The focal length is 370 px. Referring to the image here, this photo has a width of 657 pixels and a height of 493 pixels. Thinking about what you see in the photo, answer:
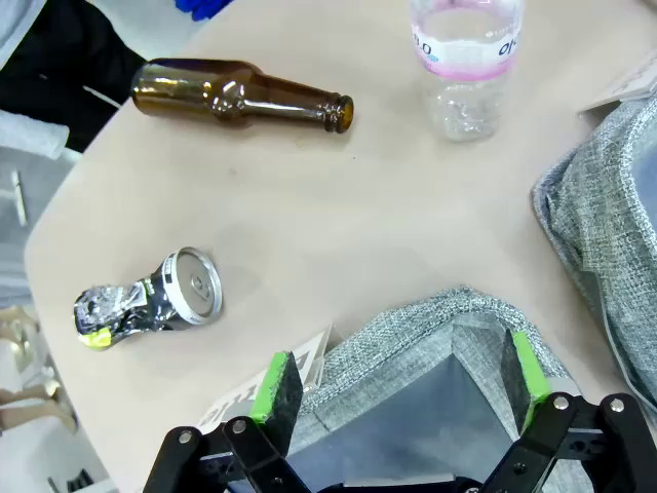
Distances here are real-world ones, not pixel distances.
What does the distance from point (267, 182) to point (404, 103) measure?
4.55 inches

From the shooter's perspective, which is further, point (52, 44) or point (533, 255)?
point (52, 44)

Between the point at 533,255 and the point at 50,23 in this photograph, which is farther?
the point at 50,23

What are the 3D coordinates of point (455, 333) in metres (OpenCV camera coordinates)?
(0.082, 0.052, 0.226)

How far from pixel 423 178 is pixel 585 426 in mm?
194

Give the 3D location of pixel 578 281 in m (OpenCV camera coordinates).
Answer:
(0.165, 0.020, 0.207)

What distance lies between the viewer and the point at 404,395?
0.229m

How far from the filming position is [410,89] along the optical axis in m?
0.252

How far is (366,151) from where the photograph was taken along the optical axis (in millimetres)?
253

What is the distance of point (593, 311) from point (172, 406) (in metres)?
0.318

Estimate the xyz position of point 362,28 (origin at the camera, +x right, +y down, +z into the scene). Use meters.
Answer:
(0.028, -0.181, 0.263)

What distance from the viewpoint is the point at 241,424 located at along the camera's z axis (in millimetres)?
97

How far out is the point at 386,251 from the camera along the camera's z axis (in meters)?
0.244

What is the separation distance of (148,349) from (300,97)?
0.224 meters

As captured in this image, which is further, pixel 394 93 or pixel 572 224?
pixel 394 93

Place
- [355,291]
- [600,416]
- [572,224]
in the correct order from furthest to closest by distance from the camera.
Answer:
1. [355,291]
2. [572,224]
3. [600,416]

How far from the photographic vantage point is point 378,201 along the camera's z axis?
0.248 meters

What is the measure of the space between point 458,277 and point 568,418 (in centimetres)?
16.0

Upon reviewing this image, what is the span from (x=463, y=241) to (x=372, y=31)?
7.12 inches

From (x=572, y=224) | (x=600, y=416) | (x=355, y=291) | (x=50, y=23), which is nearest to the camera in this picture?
(x=600, y=416)

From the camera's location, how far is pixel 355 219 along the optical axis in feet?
0.818

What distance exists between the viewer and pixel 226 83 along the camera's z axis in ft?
0.807

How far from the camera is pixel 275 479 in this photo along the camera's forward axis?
0.076m
